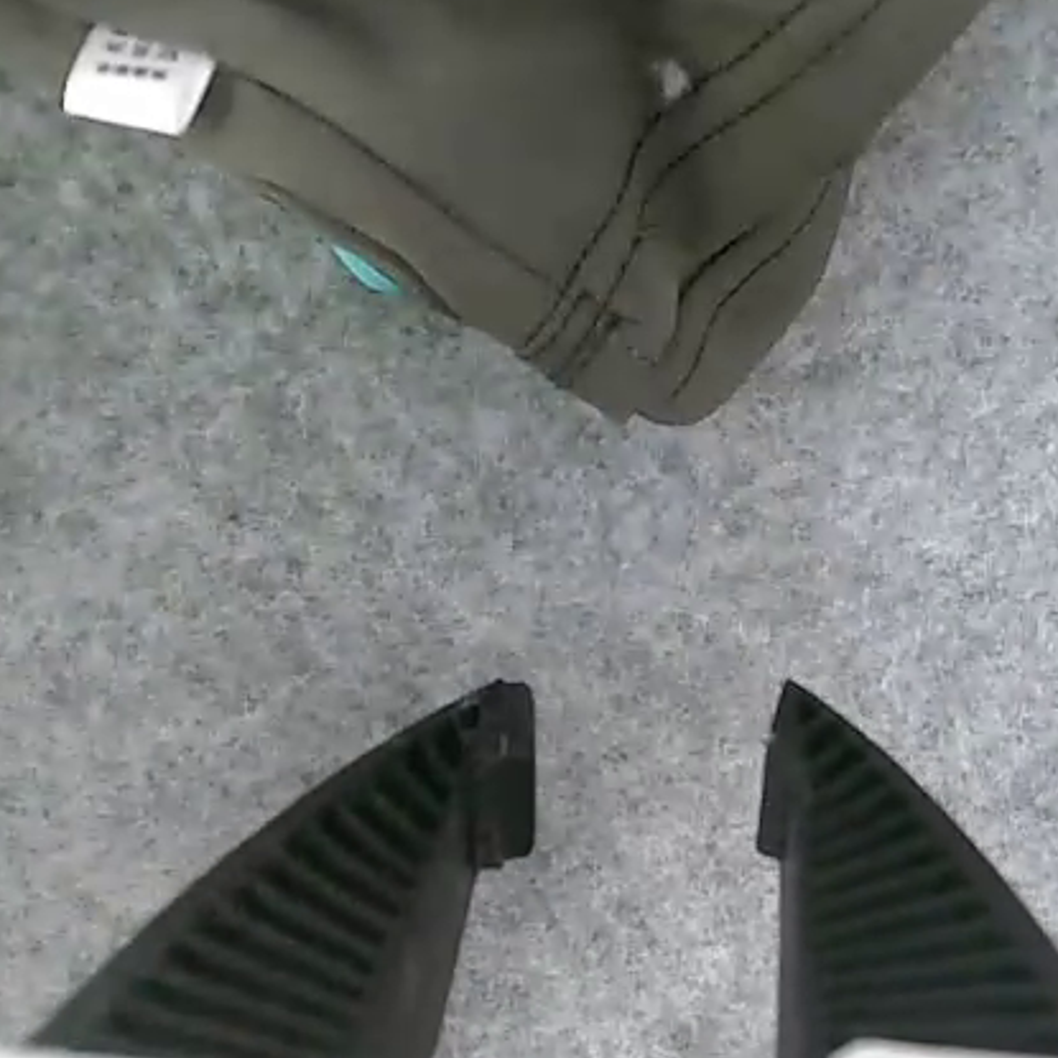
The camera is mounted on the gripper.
### I need the width of the small white tag. Use metres.
0.011

### The small white tag — real length, in metres?
0.016

### What is the depth value of the small white tag, in metres?
0.138

